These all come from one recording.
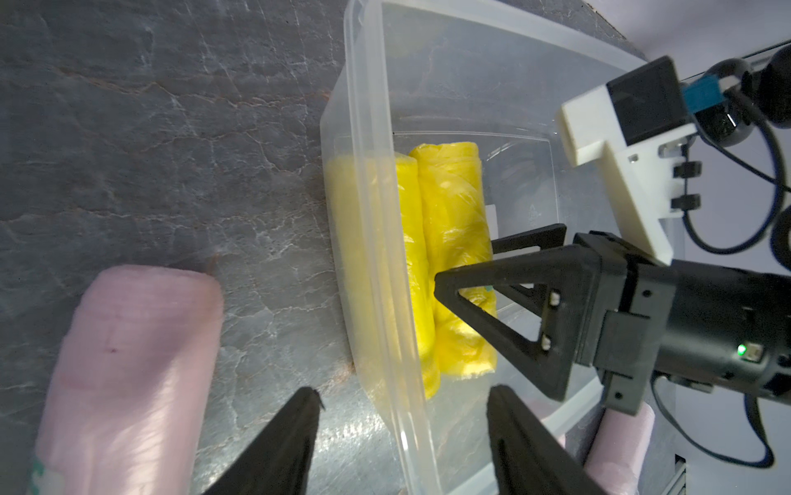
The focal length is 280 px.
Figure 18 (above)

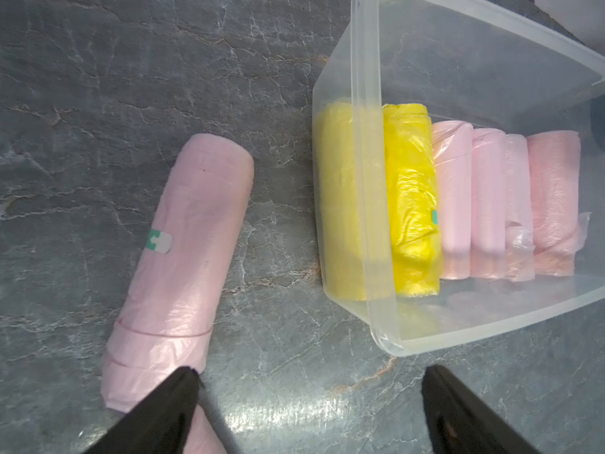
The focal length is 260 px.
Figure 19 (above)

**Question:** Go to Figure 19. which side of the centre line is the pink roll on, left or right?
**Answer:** Right.

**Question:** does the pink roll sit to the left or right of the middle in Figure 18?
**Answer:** Right.

